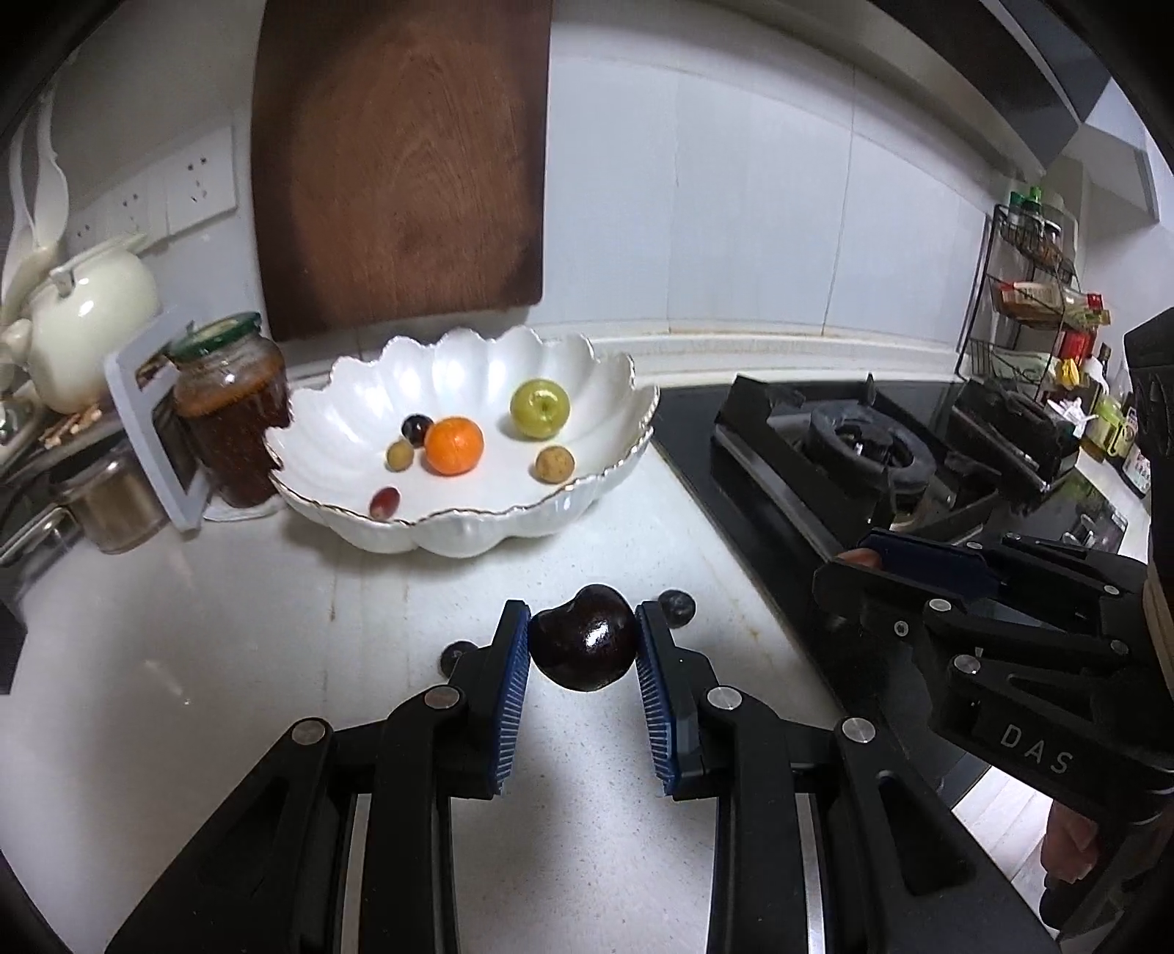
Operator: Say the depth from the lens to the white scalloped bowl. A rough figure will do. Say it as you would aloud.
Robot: thirteen inches
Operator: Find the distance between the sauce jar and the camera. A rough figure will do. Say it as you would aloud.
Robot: ten inches
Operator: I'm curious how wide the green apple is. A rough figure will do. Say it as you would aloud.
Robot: two inches
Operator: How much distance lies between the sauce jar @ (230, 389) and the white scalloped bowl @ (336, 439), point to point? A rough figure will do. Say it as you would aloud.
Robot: four inches
